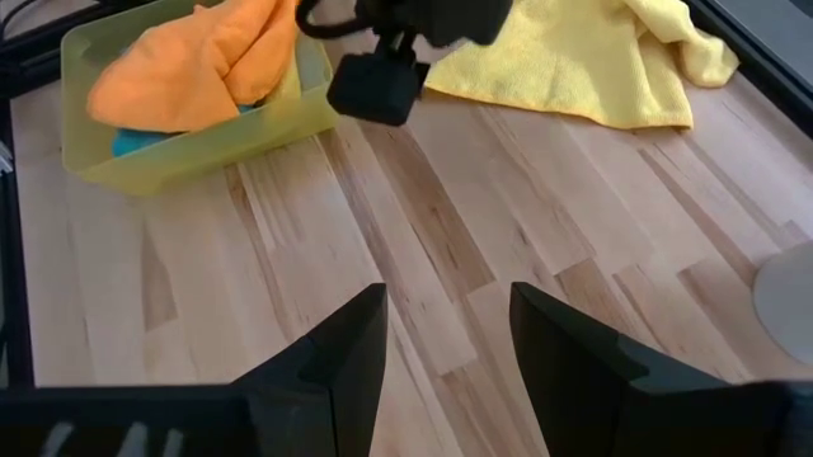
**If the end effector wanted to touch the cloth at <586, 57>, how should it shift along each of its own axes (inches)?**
6.7 right, 2.9 up, 14.7 forward

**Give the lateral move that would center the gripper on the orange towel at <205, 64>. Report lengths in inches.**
7.4 left

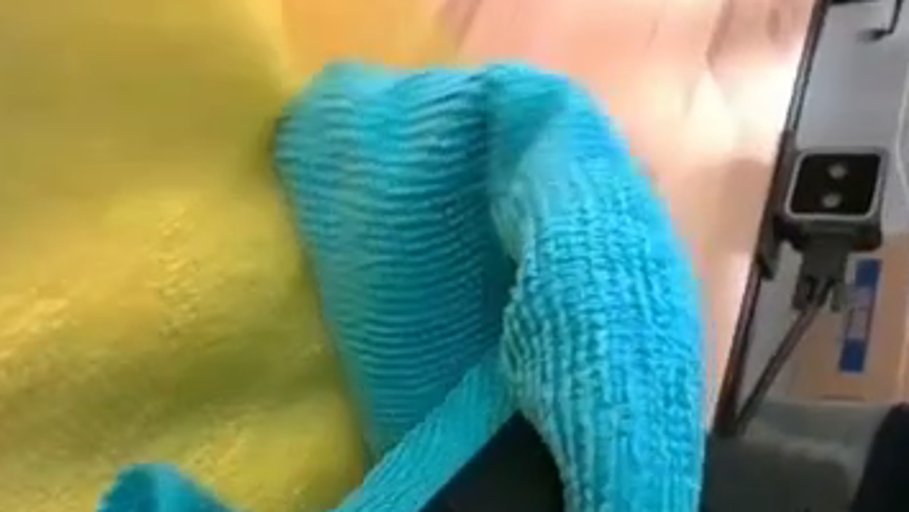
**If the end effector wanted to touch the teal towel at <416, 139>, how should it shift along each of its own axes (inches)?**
1.1 left, 1.3 up, 1.4 forward

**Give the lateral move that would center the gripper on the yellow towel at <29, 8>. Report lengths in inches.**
3.5 left

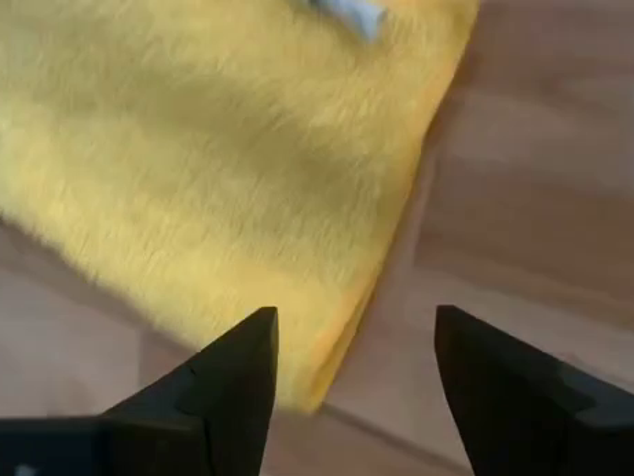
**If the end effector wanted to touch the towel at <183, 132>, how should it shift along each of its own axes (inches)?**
2.3 left, 1.6 up, 2.5 forward

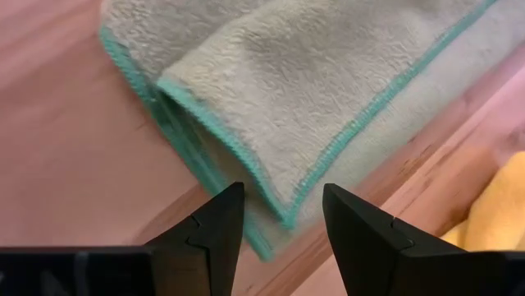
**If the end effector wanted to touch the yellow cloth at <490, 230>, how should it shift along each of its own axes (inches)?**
5.3 right, 2.0 down, 1.7 forward

